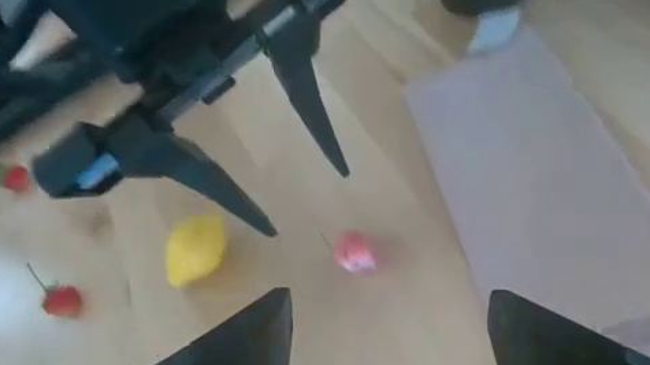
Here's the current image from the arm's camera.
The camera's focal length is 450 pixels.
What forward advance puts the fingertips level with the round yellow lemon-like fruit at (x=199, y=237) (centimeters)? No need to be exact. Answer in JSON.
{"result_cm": 21}

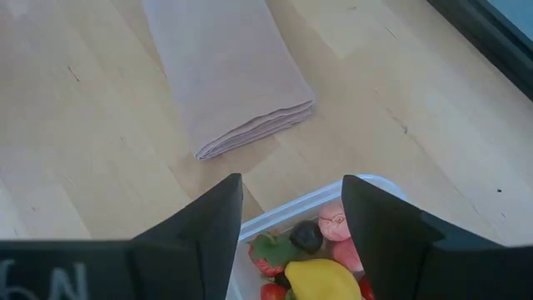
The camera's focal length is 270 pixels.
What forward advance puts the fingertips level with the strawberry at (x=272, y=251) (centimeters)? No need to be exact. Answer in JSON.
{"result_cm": 7}

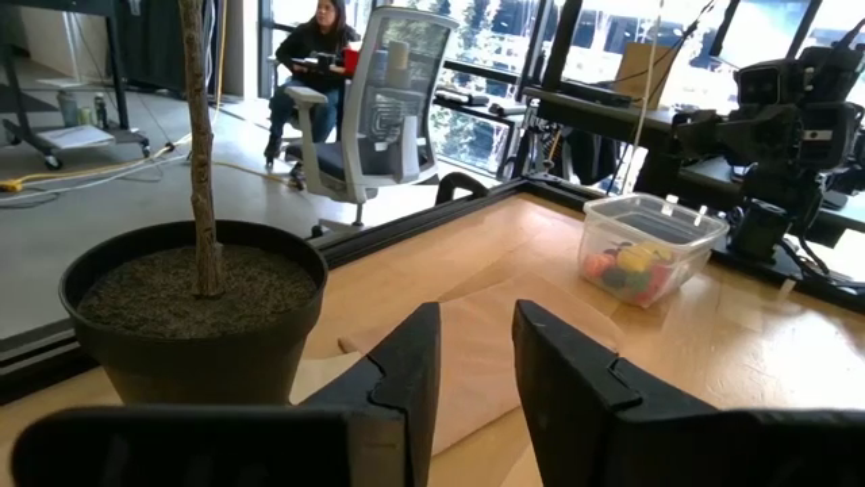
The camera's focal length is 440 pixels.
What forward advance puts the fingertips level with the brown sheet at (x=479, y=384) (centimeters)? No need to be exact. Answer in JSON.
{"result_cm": 16}

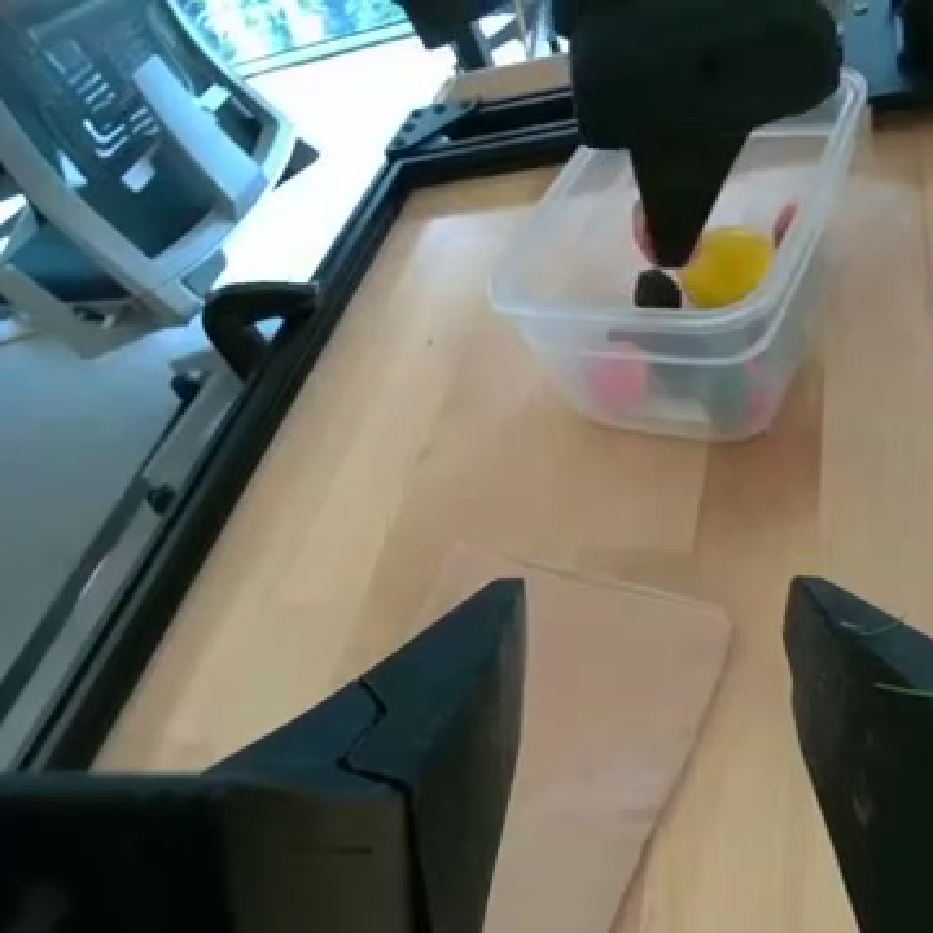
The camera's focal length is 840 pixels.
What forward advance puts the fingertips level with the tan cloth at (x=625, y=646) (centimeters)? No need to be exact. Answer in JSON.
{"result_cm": 16}

